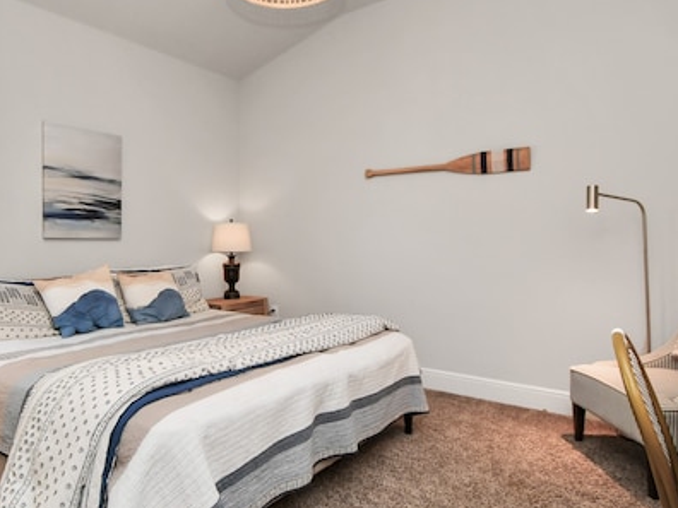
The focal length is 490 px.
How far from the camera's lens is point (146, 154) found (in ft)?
12.6

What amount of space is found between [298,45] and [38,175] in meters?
2.51

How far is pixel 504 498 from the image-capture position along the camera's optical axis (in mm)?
2251

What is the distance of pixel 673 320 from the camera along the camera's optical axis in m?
3.11

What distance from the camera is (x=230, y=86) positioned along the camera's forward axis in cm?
464

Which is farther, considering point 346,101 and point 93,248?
point 346,101

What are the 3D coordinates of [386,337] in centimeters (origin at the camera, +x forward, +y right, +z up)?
(282, 24, -47)

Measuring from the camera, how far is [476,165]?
3562mm

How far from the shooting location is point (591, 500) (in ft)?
7.53

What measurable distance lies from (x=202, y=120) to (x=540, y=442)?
357cm

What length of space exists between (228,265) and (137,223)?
3.12 ft

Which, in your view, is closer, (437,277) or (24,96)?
(24,96)

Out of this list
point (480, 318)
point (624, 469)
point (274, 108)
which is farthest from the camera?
point (274, 108)

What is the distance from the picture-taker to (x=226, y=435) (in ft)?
5.14

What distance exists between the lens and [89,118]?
3.38 metres

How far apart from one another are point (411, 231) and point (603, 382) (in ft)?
5.45

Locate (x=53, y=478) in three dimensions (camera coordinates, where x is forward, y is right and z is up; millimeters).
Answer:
(1409, -886, -696)

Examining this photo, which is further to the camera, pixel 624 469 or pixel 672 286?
pixel 672 286

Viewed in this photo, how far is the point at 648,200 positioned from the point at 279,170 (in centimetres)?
274

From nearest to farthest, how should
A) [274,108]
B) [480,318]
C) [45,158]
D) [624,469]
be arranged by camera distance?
[624,469], [45,158], [480,318], [274,108]

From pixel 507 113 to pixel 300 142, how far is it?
67.5 inches

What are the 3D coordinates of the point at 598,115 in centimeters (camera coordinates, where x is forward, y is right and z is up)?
(323, 155, 86)

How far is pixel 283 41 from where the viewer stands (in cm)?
426
